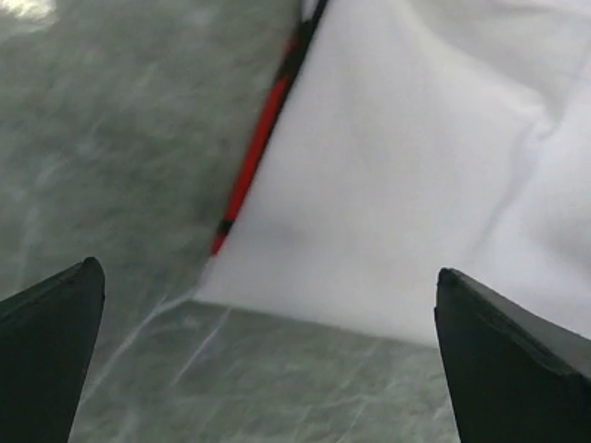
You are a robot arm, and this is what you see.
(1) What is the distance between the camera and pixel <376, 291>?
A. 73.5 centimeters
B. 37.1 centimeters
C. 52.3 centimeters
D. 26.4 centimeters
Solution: D
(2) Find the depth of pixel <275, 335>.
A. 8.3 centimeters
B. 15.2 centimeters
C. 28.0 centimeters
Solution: C
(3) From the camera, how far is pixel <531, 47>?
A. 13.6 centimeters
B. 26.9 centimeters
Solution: B
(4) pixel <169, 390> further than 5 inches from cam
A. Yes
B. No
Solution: A
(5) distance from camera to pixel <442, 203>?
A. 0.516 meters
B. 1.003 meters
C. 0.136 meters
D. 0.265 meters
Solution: D
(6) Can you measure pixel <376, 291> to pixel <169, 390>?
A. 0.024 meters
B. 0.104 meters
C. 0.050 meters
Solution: B
